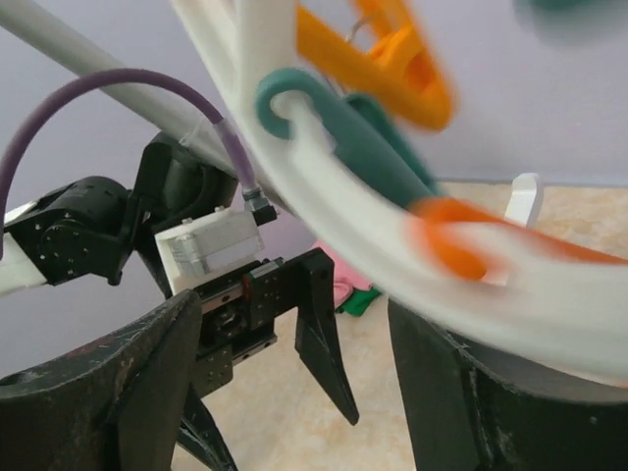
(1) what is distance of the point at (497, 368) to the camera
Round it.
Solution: 8 centimeters.
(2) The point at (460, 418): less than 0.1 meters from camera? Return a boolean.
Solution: True
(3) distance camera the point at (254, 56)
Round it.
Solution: 9 centimeters.
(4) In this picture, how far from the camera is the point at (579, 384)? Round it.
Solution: 7 centimeters.
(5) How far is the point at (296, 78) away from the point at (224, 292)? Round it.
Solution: 20 centimeters.
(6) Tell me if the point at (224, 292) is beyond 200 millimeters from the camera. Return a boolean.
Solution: True
